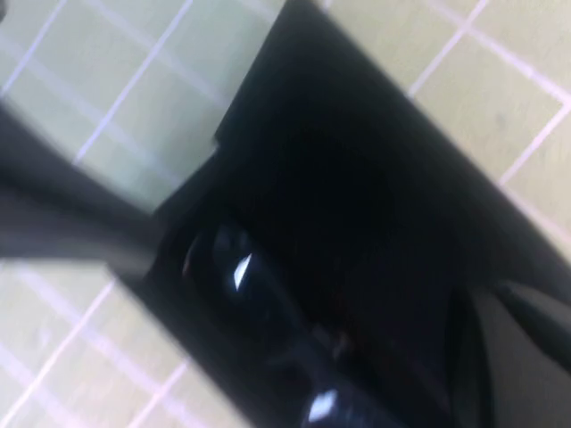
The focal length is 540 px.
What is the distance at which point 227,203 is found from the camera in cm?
22.6

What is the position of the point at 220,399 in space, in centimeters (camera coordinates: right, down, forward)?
(-2.7, 7.5, 23.6)

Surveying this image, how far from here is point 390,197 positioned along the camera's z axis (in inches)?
8.34

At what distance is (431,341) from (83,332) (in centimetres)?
15.2

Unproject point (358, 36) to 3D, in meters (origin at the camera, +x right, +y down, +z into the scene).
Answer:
(0.029, -0.074, 0.214)

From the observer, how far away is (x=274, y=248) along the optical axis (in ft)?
0.725

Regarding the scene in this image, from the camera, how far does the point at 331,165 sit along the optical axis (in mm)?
217

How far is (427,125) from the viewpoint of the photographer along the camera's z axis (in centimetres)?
20.8

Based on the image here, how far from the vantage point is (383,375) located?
0.685 ft

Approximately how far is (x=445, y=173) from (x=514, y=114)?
0.032 m

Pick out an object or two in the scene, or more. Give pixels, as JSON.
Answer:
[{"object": "lenses", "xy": [239, 268]}]

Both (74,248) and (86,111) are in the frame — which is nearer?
(74,248)

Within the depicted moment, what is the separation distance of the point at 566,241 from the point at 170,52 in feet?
0.584

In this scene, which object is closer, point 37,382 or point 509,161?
point 509,161

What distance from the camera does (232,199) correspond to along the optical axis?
0.226 m

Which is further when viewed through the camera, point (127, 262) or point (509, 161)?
point (509, 161)

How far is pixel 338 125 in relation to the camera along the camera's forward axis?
217 millimetres
